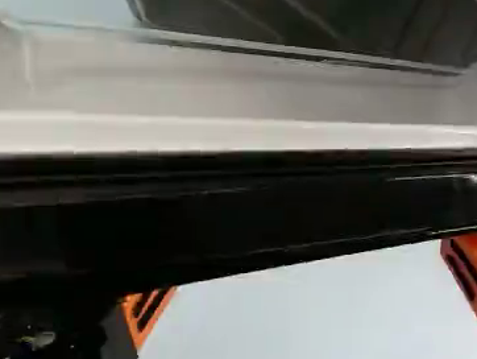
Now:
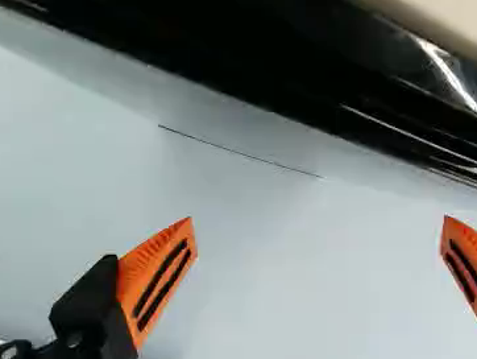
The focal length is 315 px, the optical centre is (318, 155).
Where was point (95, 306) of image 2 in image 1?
on the gripper
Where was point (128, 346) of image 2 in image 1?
on the gripper
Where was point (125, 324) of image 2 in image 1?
on the gripper
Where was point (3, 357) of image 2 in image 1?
on the gripper
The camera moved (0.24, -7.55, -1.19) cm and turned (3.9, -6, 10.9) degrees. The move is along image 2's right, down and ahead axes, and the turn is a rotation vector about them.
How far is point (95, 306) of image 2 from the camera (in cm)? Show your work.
Match in image 1: it moves with the camera, so can't triangulate
Depth by eye ~ 11.0 cm
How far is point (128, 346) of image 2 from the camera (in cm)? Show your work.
Match in image 1: it moves with the camera, so can't triangulate
Depth by eye ~ 11.9 cm
